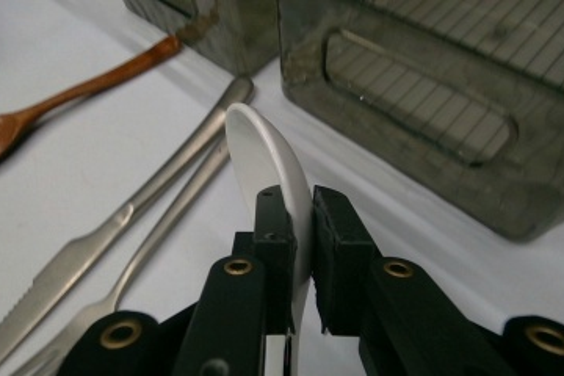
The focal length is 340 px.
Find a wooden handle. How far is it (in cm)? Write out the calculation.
Location: (168, 46)
Endpoints: (25, 120), (179, 42)
Size in the image = sqrt((179 - 25)**2 + (120 - 42)**2) = 173 px
Actual size ~ 11.2 cm
Depth = focal length * actual size / size in the image = 340 * 11.2 / 173 = 22.0 cm
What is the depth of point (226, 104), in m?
0.209
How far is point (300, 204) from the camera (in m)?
0.092
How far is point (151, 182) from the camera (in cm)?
18.7
